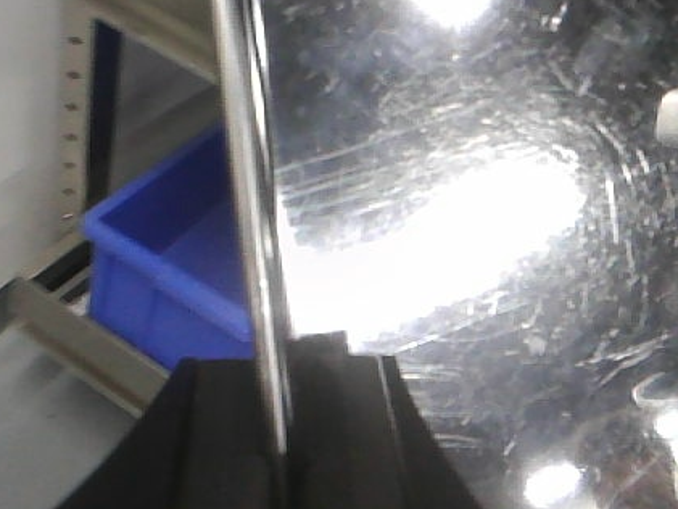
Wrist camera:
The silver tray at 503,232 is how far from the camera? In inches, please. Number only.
6.3

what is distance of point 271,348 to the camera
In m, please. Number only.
0.108

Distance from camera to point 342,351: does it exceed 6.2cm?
yes

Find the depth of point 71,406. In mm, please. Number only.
1237

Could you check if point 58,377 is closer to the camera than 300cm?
yes

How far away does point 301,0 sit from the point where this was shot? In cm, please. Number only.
14.7

